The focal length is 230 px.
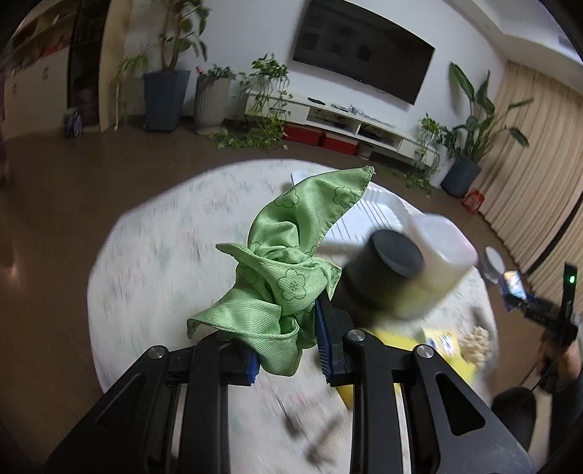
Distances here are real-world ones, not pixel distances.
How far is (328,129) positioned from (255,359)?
81.90 inches

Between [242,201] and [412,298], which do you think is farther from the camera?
[242,201]

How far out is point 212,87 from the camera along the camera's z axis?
4.467 ft

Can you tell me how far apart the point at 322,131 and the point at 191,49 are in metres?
1.421

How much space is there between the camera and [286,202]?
4.67 inches

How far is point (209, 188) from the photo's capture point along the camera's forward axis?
0.379m

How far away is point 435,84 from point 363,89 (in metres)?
0.901

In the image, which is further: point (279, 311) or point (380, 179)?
point (380, 179)

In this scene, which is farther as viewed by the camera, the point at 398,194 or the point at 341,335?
the point at 398,194

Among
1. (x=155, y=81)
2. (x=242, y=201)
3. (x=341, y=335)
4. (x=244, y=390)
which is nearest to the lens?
(x=341, y=335)

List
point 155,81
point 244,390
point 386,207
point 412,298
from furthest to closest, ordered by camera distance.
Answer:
point 155,81 > point 386,207 > point 412,298 > point 244,390

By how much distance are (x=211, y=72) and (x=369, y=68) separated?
1.404m

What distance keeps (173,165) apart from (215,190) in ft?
3.728

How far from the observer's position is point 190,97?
64.50 inches

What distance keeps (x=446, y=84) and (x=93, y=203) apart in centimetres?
327.9

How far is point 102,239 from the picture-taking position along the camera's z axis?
29.72 inches

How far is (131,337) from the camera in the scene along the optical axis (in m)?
0.169

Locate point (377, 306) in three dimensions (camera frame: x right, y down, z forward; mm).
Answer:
(88, 71, 214)

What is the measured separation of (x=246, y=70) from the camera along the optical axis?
5.067 feet

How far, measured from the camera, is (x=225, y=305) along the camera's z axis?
0.087 m

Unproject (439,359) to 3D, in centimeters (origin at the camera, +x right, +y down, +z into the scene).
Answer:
(5.0, 4.1, 5.7)

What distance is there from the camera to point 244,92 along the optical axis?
1541 millimetres

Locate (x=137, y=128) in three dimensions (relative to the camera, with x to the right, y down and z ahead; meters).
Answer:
(-1.400, -0.980, 1.557)
